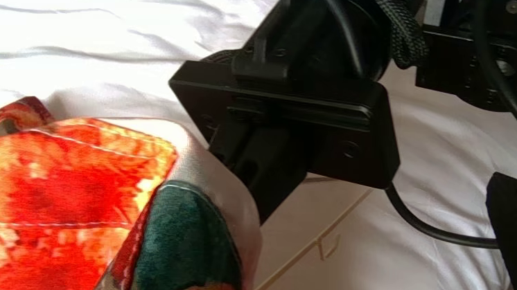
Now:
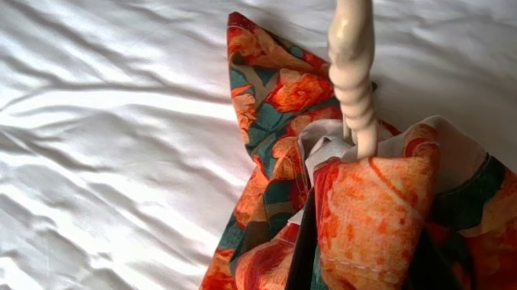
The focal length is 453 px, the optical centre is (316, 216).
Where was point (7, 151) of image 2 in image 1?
out of view
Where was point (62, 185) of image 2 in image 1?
out of view
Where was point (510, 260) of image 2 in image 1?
out of view
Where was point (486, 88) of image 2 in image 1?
[305, 207]
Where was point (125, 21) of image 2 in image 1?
out of view
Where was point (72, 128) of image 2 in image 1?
out of view
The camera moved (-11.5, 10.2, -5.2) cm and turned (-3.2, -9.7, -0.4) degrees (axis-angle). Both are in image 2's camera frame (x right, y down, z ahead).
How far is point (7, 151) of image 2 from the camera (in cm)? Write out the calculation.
In image 1: out of view, so can't triangulate
Depth: about 44.8 cm
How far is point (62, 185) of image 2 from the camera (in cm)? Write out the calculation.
In image 1: out of view, so can't triangulate
Depth: about 43.6 cm
